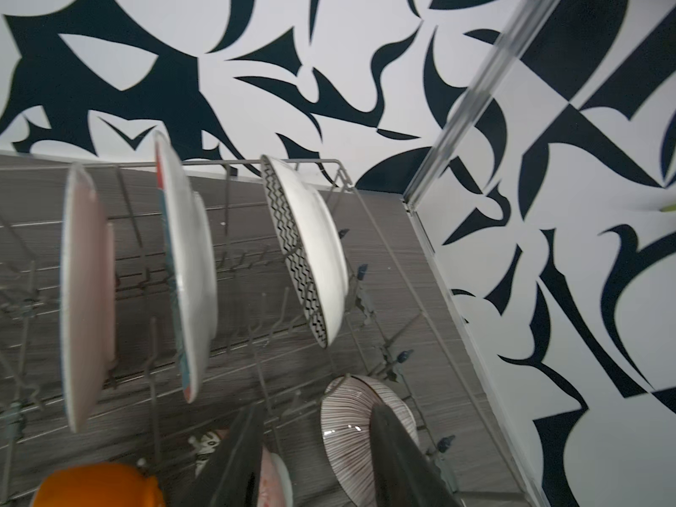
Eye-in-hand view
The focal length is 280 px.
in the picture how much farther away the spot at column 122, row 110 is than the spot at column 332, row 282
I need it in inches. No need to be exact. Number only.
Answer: 8
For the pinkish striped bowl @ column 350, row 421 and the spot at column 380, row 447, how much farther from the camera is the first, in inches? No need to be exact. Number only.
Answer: 9
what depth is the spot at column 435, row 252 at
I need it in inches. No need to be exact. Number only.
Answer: 26
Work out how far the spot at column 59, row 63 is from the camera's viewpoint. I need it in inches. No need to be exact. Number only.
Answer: 15
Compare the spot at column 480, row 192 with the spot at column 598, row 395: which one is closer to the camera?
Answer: spot at column 598, row 395
